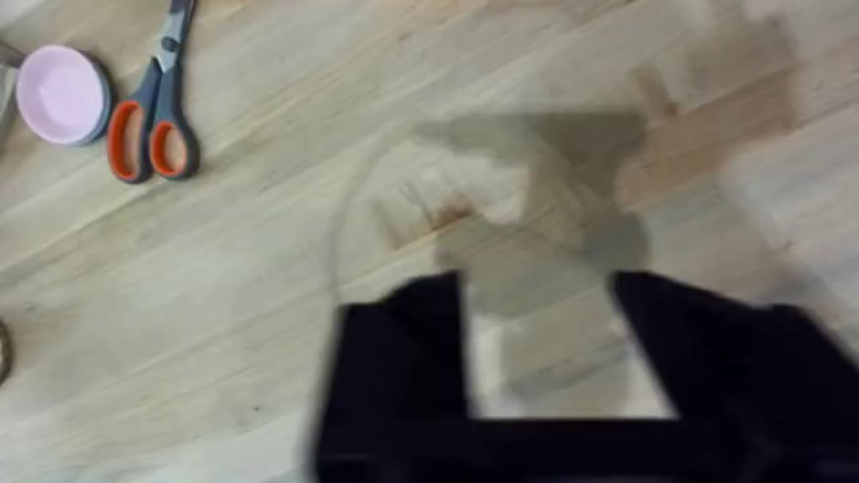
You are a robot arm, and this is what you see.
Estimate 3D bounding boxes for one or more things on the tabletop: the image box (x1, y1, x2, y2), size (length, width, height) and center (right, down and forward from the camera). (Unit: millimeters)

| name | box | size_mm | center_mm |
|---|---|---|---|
| pink bowl | [16, 46, 107, 145] | [78, 76, 15] | [-310, -123, 416] |

